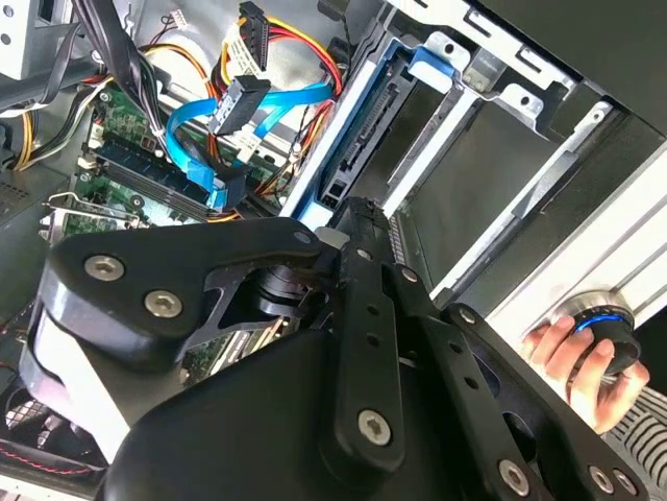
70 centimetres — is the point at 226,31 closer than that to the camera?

Yes

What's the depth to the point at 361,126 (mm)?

Approx. 176 millimetres

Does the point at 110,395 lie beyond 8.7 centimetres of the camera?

No

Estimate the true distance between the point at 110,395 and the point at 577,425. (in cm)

Approx. 9.5 centimetres

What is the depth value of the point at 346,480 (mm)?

Approx. 59 millimetres

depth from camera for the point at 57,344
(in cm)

Approx. 6.7 centimetres

